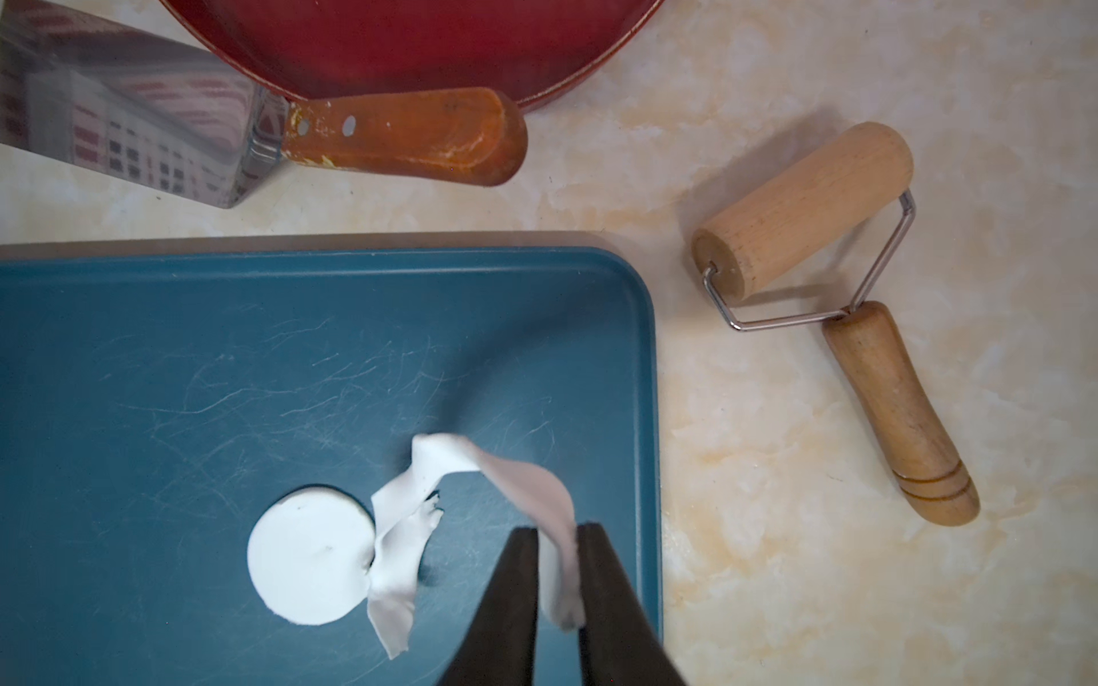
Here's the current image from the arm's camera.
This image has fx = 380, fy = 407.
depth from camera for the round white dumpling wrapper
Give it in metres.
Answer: 0.193 m
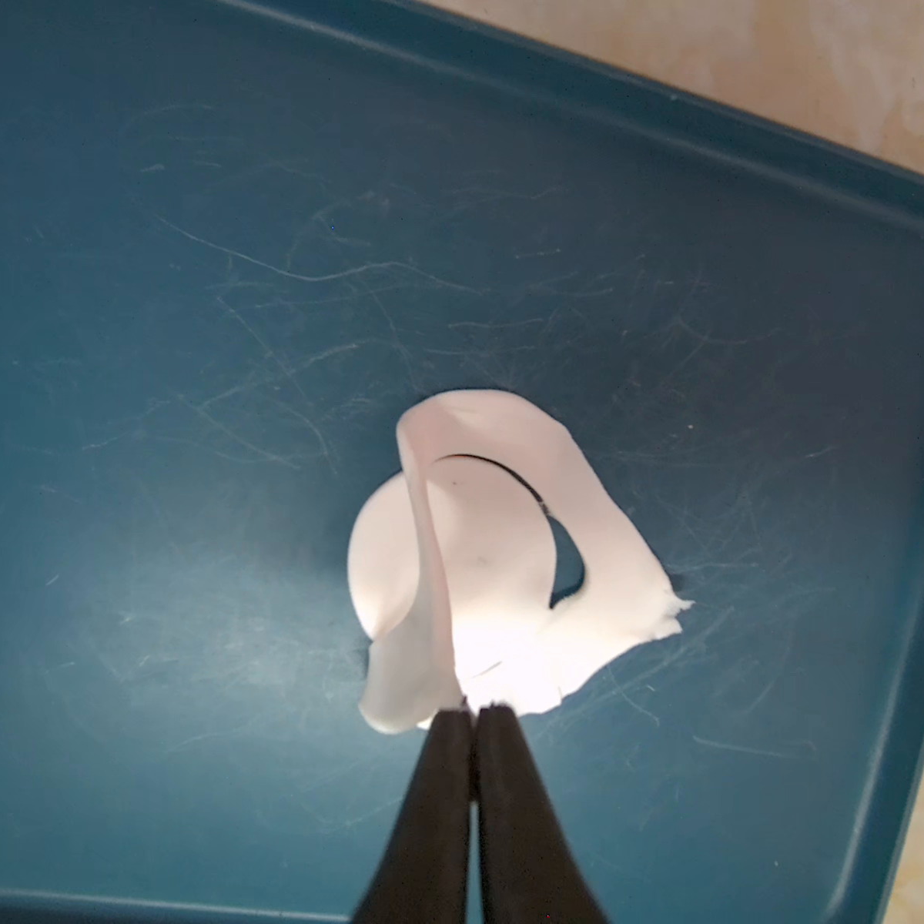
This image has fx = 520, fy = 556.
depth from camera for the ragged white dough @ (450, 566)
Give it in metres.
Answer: 0.156 m
